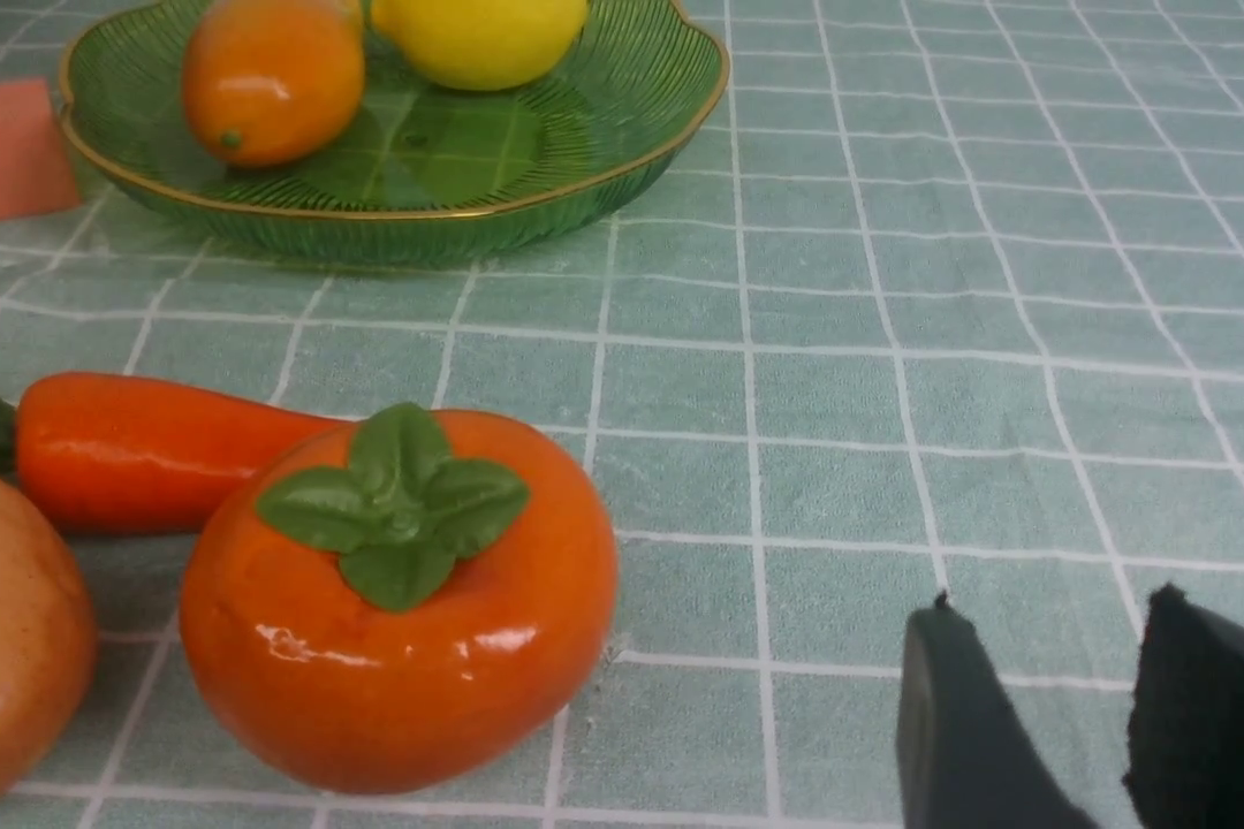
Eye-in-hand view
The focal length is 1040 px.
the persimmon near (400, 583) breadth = 8.8 cm
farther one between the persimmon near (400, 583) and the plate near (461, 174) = the plate
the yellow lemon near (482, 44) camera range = 43.5 cm
